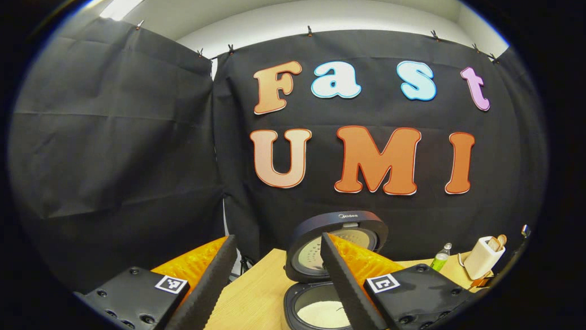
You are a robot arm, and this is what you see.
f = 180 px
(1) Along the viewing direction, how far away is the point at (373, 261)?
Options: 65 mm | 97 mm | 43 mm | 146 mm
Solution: 97 mm
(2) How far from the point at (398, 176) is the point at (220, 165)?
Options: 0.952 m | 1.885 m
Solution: 0.952 m
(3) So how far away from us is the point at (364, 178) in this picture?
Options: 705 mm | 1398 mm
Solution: 705 mm
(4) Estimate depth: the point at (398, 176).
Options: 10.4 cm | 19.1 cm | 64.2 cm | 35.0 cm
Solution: 64.2 cm
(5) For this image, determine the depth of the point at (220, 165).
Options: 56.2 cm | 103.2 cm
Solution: 103.2 cm
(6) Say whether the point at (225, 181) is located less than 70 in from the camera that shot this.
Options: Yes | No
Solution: Yes
